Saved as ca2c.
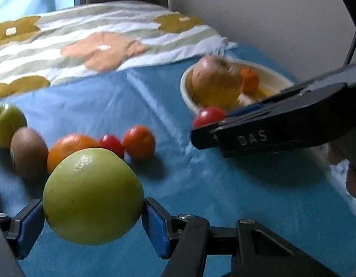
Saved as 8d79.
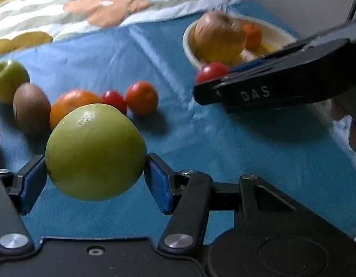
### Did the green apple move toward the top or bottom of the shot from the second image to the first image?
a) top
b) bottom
b

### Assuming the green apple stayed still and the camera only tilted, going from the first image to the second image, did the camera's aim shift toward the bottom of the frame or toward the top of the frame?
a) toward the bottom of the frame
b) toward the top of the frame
a

